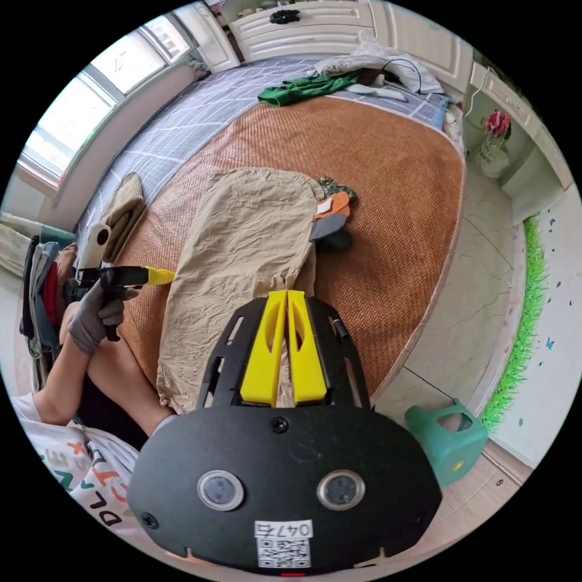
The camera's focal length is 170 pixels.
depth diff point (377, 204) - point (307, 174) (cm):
-3.7
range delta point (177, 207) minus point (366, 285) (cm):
10.7
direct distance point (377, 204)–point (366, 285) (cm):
14.2
